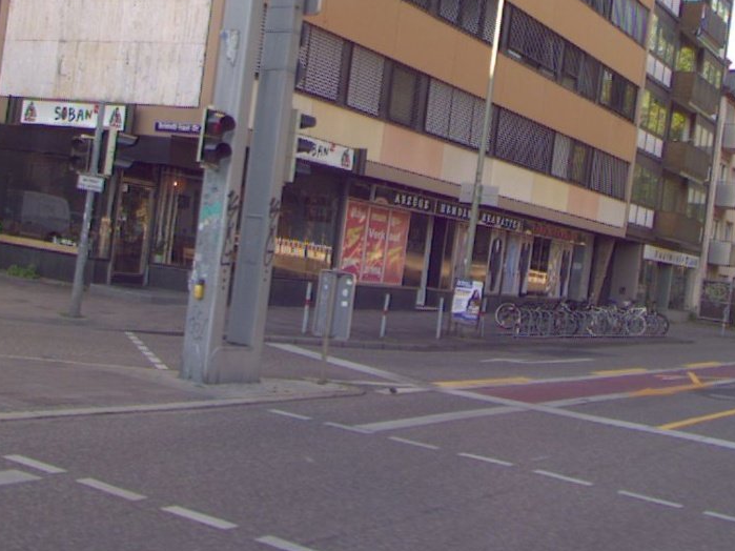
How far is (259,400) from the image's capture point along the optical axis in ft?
34.5

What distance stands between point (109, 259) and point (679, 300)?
35285mm

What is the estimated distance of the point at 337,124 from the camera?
22.6m

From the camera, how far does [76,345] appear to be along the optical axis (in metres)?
13.9

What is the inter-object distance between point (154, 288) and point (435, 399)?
10734 mm

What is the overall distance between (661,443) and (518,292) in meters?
23.0

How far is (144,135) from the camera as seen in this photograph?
1987 centimetres

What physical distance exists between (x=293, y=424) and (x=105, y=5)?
536 inches

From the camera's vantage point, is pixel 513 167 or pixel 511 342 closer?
pixel 511 342

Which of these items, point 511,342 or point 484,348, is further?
point 511,342

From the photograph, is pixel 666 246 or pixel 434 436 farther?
pixel 666 246

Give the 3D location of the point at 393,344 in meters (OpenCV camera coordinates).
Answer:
(0.51, 1.27, 19.96)

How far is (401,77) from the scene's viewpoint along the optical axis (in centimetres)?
2480

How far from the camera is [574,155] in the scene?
3447cm

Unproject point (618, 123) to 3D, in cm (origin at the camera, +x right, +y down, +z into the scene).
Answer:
(912, -530, 3735)

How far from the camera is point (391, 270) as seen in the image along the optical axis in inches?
1059

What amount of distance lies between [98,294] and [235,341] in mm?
9589

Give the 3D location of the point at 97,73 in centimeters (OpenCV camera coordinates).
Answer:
(-536, -388, 2062)

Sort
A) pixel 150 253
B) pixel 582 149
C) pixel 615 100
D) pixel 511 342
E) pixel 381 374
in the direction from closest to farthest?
pixel 381 374 < pixel 150 253 < pixel 511 342 < pixel 582 149 < pixel 615 100

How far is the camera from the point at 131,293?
20.0 meters

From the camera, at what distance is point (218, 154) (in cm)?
1070

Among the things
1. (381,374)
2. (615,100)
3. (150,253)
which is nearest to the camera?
(381,374)

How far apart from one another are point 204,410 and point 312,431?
1.16m
